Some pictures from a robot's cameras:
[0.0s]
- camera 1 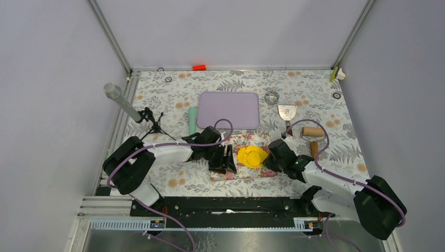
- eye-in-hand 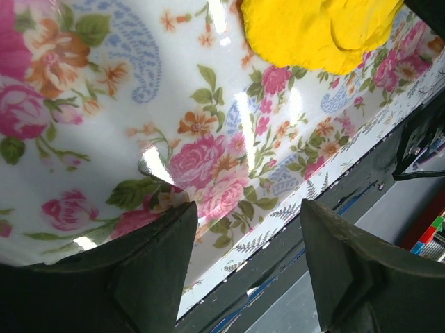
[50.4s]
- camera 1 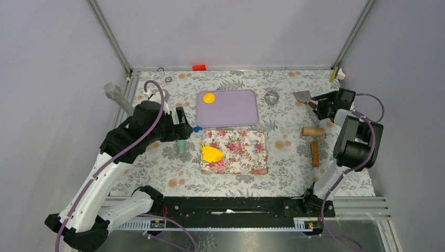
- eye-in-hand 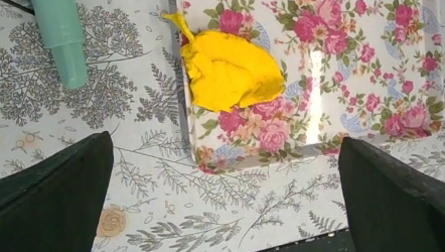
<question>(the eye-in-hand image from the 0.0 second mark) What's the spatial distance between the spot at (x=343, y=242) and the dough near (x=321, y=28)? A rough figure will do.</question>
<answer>95 millimetres</answer>
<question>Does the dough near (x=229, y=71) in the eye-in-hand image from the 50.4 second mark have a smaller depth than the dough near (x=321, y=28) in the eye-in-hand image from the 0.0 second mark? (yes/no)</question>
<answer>no</answer>
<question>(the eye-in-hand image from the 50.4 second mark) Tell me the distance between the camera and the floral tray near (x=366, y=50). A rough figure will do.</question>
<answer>455 millimetres</answer>
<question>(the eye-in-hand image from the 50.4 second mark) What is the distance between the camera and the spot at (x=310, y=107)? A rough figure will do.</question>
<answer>442 millimetres</answer>
